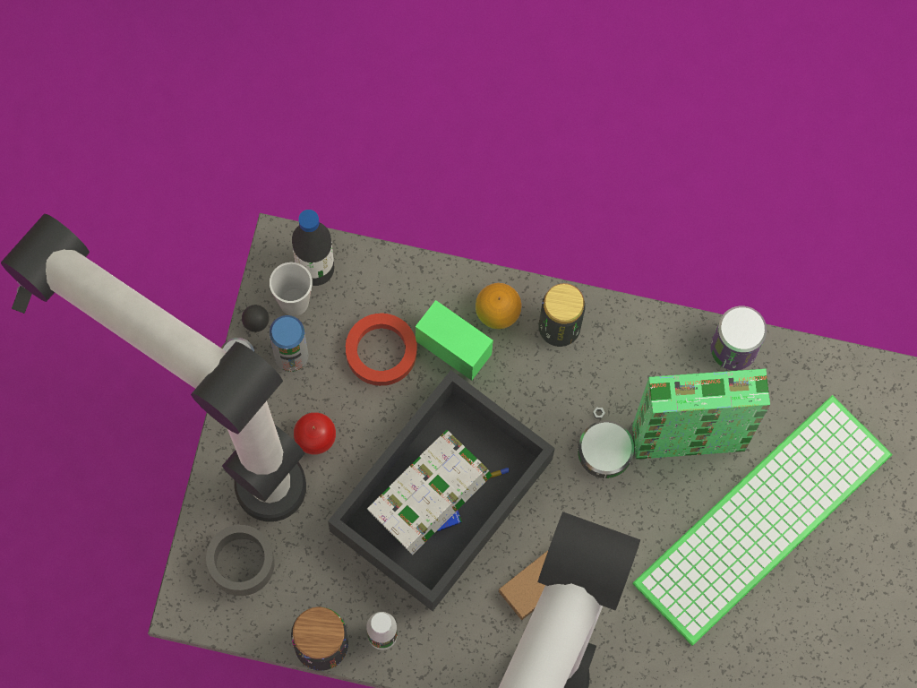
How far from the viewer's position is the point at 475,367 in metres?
3.63

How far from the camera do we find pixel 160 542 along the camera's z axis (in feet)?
14.29

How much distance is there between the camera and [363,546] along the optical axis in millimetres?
3518

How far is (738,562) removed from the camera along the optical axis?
11.741 ft

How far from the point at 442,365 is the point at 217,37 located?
1243 millimetres

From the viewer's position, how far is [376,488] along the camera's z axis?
11.867 feet

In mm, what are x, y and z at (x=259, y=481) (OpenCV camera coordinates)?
(-288, 199, 3401)

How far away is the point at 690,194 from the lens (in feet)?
14.97

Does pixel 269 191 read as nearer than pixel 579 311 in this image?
No

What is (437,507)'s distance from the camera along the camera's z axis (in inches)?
138.17

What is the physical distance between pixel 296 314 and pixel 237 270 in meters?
0.84

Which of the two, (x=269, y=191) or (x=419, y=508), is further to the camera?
(x=269, y=191)

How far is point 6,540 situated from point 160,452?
325 millimetres

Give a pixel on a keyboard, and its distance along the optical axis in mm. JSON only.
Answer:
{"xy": [761, 520], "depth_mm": 3601}

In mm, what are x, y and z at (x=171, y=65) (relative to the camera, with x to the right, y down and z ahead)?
(-564, -546, 4625)

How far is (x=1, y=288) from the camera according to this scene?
4.49m

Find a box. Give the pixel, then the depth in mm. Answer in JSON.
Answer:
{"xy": [699, 413], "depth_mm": 3394}

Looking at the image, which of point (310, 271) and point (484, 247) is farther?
point (484, 247)

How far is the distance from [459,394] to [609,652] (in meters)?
0.46
